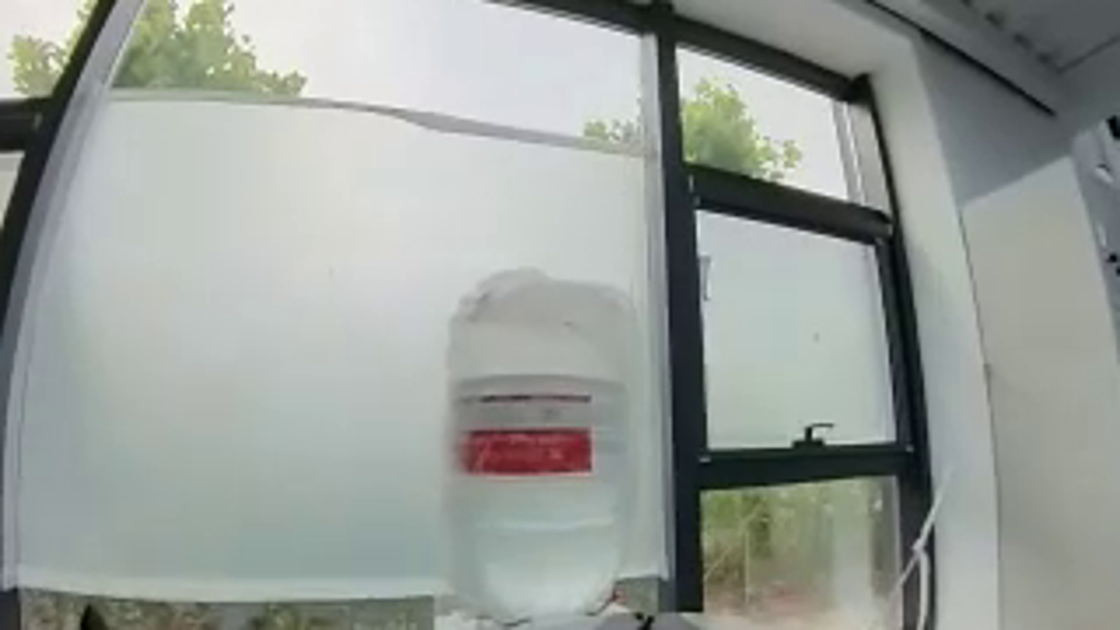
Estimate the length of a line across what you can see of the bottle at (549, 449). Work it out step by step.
Actual span: about 22.7 cm
Endpoints: (453, 449), (635, 449)
Span in the image = 635 - 453 = 182 px
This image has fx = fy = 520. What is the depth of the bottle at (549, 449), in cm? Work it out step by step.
Distance from the camera = focal length * actual span / span in the image = 520 * 22.7 / 182 = 64.9 cm
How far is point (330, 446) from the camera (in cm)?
105.9
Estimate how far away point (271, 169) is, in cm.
109.3
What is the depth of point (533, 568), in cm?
59.7
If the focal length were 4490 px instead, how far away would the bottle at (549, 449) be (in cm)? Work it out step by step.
Distance from the camera = focal length * actual span / span in the image = 4490 * 22.7 / 182 = 560.0 cm
